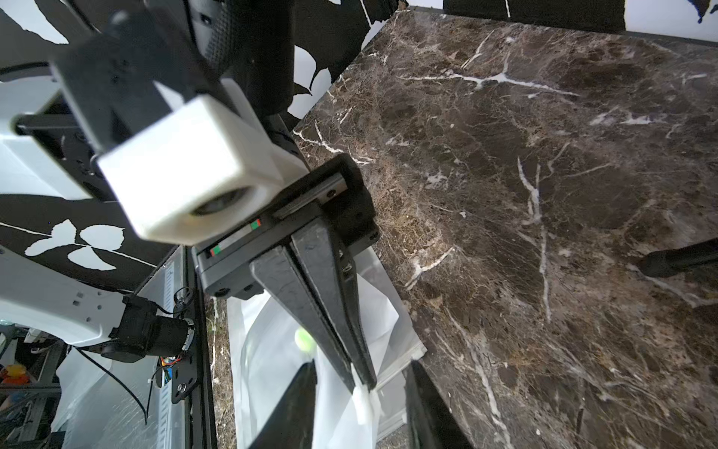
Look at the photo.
(1) Which of the point at (x=524, y=271) and the point at (x=240, y=385) is the camera farther from?
Solution: The point at (x=240, y=385), by depth.
(2) Which of these two is further from the camera: the point at (x=548, y=110), the point at (x=241, y=65)?
Solution: Probably the point at (x=548, y=110).
(3) Q: distance between the point at (x=642, y=55) and the point at (x=524, y=271)?
Solution: Approximately 25cm.
(4) what depth is the point at (x=642, y=55) at
Solution: 26cm from the camera.
(5) Let me know whether the point at (x=617, y=180) is farther from the camera than 10cm.
Solution: Yep.
(6) How far away does the point at (x=398, y=152) sit from the point where this was shot?
Solution: The point at (x=398, y=152) sits about 39cm away.
